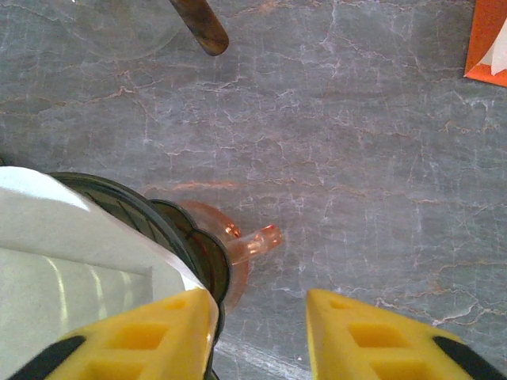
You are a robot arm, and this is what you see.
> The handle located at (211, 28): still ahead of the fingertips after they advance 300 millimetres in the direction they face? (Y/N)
N
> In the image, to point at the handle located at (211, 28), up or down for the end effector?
up
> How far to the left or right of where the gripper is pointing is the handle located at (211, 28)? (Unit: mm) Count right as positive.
-33
